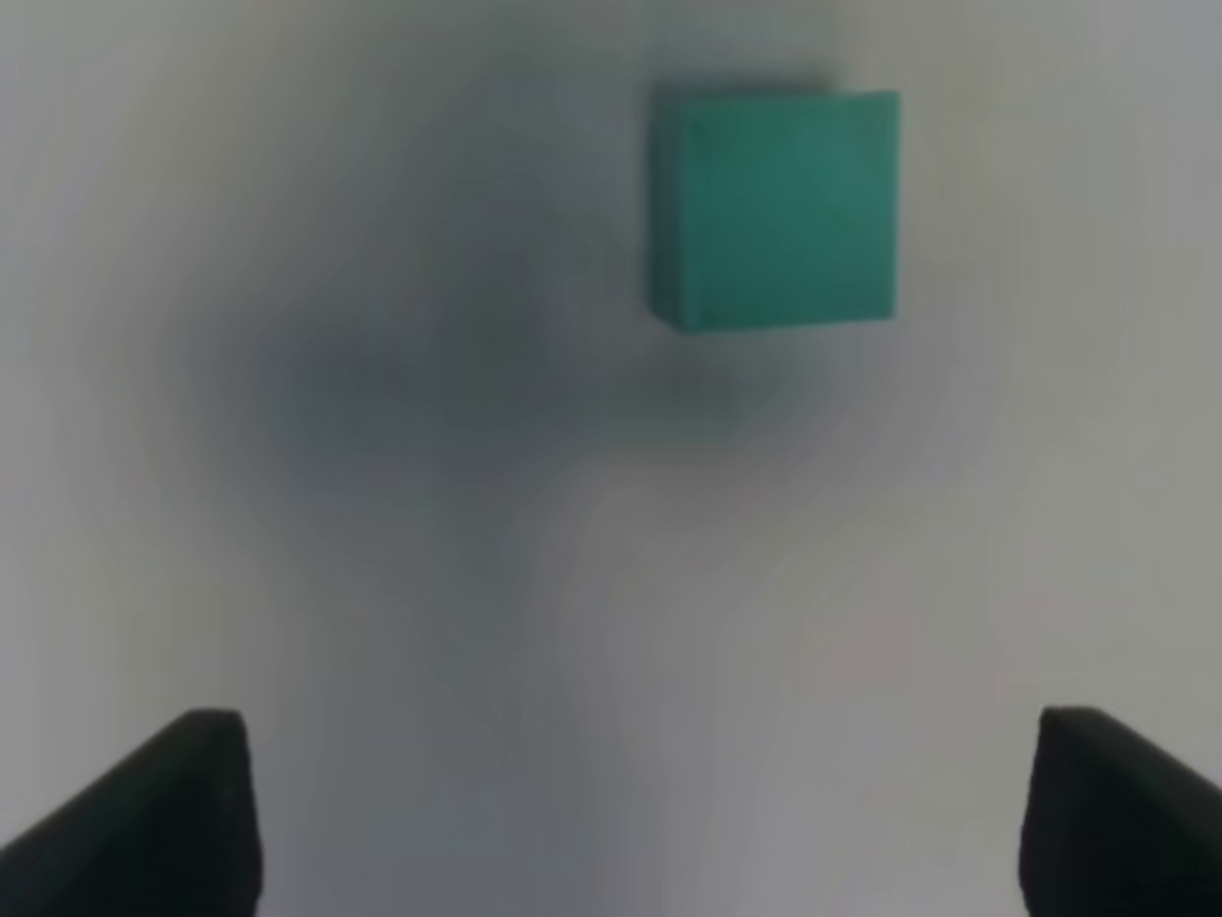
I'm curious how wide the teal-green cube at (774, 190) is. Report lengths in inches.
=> 1.9 inches
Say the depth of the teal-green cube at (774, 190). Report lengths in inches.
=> 8.0 inches
